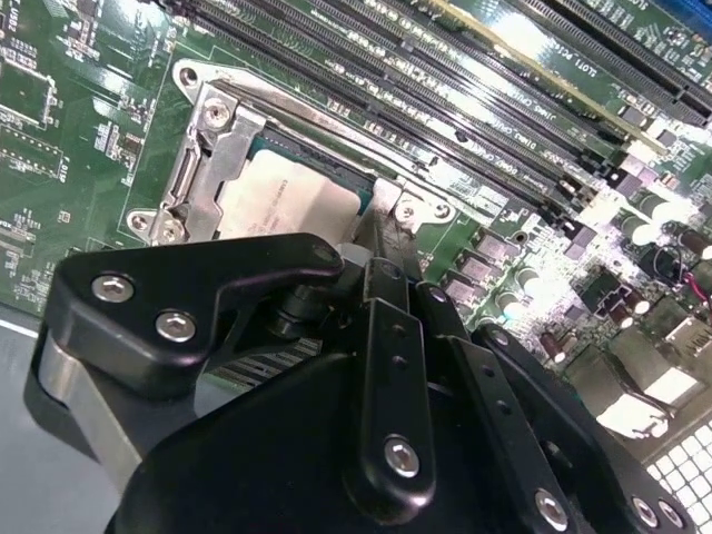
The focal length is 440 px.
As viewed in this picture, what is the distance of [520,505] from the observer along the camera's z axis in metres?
0.064

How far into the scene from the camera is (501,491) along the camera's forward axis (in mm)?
68

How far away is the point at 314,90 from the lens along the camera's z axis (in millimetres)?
138

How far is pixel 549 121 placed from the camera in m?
0.143

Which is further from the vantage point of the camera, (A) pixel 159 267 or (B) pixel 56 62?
(B) pixel 56 62

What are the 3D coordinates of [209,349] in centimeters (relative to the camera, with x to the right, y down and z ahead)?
(-2.3, 1.4, 7.0)

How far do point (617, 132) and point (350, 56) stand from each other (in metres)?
0.090

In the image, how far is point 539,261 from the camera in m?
0.170

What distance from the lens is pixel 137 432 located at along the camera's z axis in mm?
63

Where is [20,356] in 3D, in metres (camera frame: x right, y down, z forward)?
(-0.129, 0.036, 0.169)

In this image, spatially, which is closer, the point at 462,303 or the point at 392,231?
the point at 392,231

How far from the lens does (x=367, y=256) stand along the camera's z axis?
13.2cm

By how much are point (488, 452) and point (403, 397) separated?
1.7 cm

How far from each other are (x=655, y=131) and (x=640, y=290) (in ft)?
0.210

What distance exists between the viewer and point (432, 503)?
6.6cm

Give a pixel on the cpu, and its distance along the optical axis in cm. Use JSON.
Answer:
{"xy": [284, 200], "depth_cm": 14.8}

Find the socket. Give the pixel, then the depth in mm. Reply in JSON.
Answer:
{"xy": [206, 150], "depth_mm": 145}

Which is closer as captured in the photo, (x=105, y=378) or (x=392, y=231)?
(x=105, y=378)

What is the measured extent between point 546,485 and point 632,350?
135 millimetres
